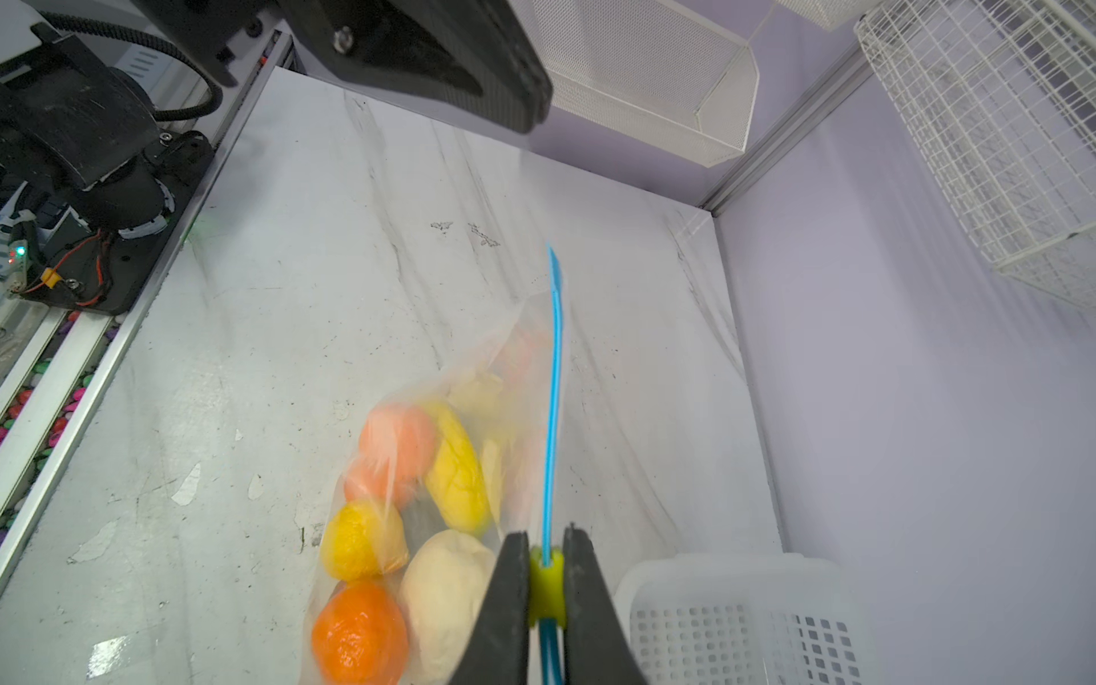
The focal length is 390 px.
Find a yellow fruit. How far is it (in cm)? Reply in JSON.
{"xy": [363, 548], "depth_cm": 27.3}
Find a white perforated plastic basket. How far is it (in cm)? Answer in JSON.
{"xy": [721, 619], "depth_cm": 41.2}
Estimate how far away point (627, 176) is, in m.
0.666
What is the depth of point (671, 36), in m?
0.479
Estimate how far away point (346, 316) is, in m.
0.406
